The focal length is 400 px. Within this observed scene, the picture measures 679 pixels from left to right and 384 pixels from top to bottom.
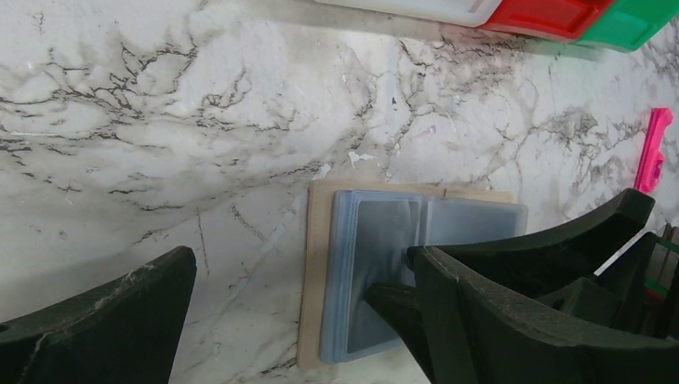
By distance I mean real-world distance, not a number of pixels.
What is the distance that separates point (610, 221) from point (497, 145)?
170 millimetres

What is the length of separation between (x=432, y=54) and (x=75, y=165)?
215 millimetres

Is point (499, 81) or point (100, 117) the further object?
point (499, 81)

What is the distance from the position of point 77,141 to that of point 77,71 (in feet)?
0.087

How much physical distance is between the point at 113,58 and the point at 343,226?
0.131 m

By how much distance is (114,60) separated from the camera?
0.513ft

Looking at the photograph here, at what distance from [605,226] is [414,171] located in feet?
0.397

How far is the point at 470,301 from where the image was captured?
0.097 meters

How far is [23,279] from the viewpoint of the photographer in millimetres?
140

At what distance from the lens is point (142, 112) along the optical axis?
6.43 inches

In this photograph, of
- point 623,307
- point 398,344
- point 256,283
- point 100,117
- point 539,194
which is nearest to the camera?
point 623,307

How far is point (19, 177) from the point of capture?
0.139 m

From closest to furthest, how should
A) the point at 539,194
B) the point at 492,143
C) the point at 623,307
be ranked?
the point at 623,307 → the point at 492,143 → the point at 539,194

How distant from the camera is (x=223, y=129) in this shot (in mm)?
184

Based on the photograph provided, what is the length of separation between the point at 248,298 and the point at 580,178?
360 mm

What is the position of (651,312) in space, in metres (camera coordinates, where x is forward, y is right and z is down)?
(0.126, 0.097, 0.038)

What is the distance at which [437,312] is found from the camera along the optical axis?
0.122 metres

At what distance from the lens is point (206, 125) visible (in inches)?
7.05

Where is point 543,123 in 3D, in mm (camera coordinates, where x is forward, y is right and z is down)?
(357, 178, -60)

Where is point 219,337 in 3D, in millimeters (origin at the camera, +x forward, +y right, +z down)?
(186, -57, 69)

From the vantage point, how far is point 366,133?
0.236m

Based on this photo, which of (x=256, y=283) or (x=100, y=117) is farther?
(x=256, y=283)

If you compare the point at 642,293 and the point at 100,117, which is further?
the point at 100,117
